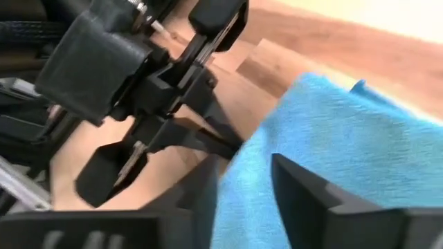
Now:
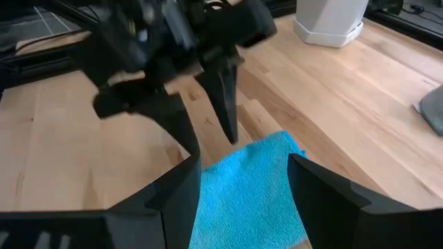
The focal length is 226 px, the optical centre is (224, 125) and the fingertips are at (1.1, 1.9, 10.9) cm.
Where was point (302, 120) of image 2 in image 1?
[342, 32]
